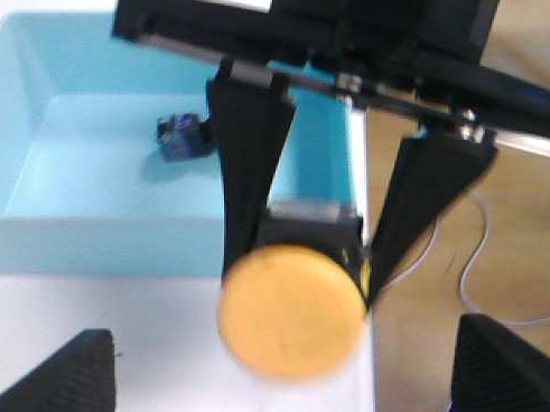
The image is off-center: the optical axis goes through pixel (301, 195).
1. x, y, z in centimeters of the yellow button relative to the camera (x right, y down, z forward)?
(-0.3, 3.3, 15.8)
